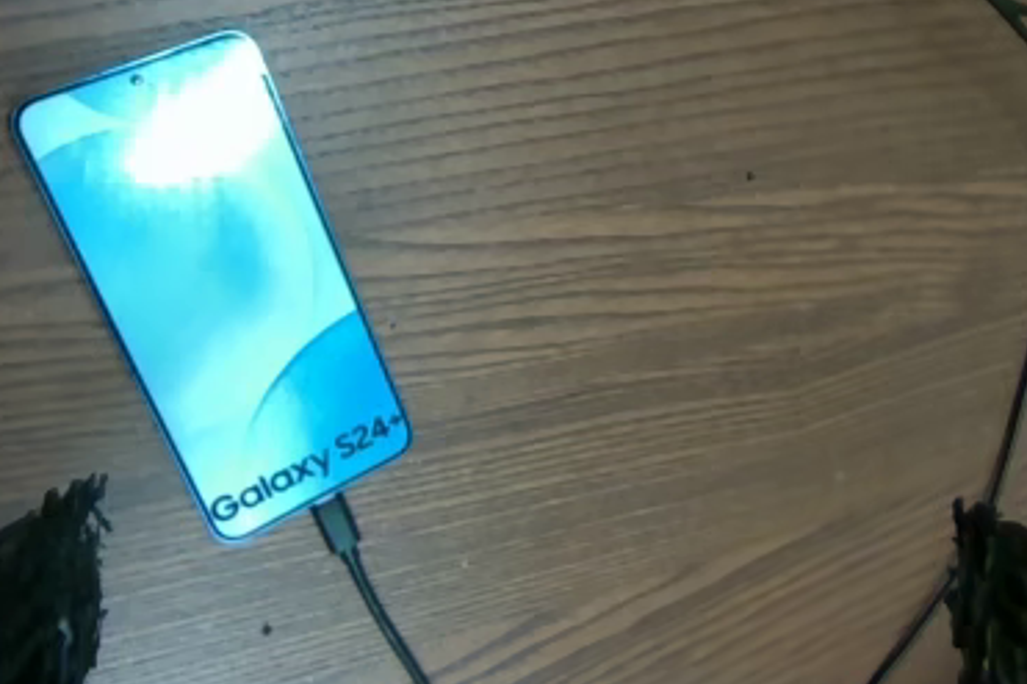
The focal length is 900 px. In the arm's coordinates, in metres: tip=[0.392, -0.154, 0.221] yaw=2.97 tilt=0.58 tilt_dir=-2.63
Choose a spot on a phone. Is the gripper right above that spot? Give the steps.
Phone: at (161, 153)
Going straight down, the gripper lands at: (224, 280)
Error right in the image ≈ -0.017 m
Error up in the image ≈ 0.041 m
Image right, in the arm's axes = (cos(yaw), sin(yaw)) = (cos(2.97), sin(2.97)) = (-0.985, 0.171)
Image up, in the arm's axes = (-sin(yaw), cos(yaw)) = (-0.171, -0.985)
Move = error right × image right + error up × image up = -0.017 × (-0.985, 0.171) + 0.041 × (-0.171, -0.985) = (0.010, -0.043) m
Goal = tip + move = (0.392, -0.154) + (0.010, -0.043) = (0.402, -0.197) m
Length of the move = √(0.010² + (-0.043)²) = 0.044 m
Lined up (within 0.02 m)? 0.044 ≥ 0.02, so no
